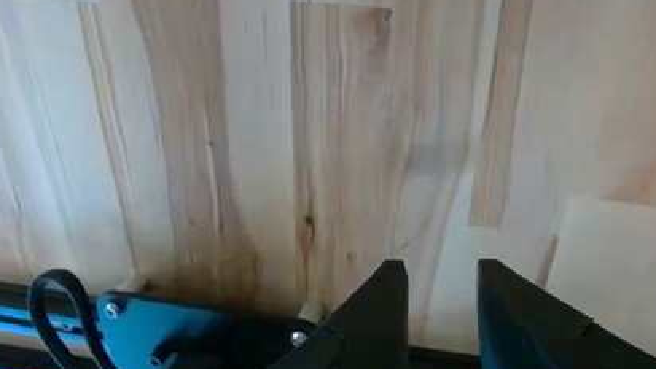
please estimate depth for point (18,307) 331 mm.
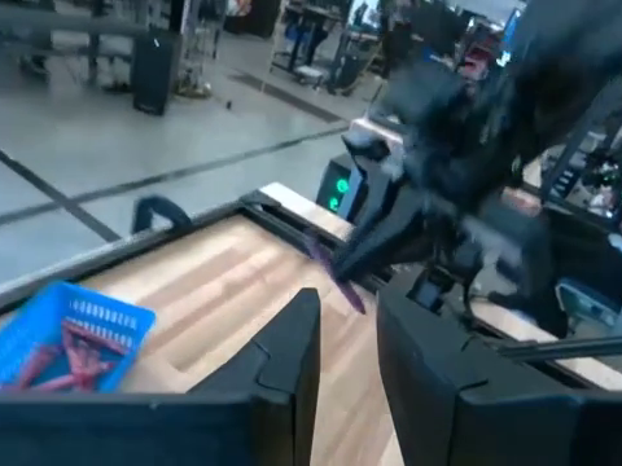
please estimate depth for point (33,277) 488 mm.
